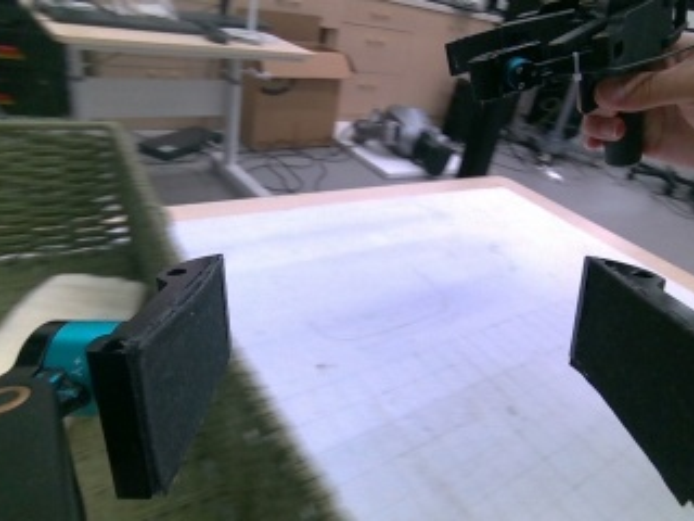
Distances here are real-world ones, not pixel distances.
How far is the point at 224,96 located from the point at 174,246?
1.873 m

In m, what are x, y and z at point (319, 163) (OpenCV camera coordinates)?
(-0.145, -0.520, 2.532)

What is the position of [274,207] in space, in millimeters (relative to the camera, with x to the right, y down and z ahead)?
(-94, -69, 609)

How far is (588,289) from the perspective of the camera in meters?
0.097

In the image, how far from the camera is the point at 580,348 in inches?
3.91

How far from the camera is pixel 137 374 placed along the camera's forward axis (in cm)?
6.3

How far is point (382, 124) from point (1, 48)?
6.106 feet

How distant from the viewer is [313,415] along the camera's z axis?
0.310 meters

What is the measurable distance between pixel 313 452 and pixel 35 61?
2.571m

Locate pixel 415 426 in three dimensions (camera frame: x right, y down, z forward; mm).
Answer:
(46, 112, 317)

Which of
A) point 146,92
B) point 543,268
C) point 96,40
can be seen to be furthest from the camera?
point 146,92

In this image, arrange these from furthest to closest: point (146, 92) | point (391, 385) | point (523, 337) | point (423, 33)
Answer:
point (423, 33) → point (146, 92) → point (523, 337) → point (391, 385)

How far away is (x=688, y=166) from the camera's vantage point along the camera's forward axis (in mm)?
308

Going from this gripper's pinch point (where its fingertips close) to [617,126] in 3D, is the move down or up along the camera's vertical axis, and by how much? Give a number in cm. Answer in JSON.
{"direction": "up", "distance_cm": 9.4}

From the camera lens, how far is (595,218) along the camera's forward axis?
2506 mm

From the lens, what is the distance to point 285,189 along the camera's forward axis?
7.052ft

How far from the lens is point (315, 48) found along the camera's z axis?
2.630 m

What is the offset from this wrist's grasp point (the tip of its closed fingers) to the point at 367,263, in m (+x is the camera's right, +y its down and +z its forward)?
(0.009, -0.003, 0.381)

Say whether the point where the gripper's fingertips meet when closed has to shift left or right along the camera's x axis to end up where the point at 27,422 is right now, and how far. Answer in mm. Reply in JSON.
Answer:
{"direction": "left", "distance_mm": 50}

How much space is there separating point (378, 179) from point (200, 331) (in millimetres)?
2472

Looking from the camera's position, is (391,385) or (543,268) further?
(543,268)

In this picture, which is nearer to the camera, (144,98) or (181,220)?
(181,220)

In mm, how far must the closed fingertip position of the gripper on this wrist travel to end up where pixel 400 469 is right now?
213

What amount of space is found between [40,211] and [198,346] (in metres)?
0.367

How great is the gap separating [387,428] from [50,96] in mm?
2589

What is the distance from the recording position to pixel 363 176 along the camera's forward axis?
8.162 feet

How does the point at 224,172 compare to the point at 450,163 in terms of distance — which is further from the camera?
the point at 450,163
